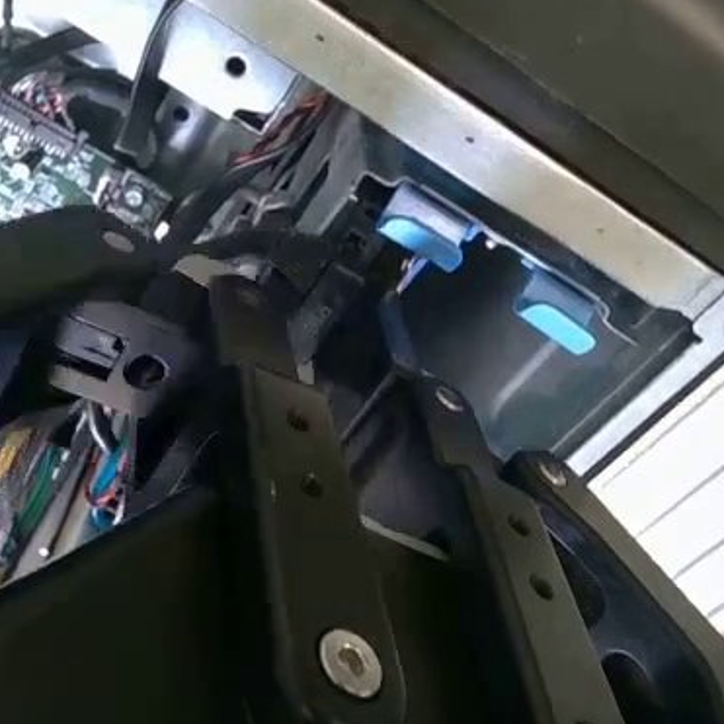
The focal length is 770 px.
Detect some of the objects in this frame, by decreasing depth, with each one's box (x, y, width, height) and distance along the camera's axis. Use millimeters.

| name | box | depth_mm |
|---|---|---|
| blue plastic latch | [515, 269, 82, 86] | 145 |
| blue plastic latch | [379, 185, 91, 86] | 139 |

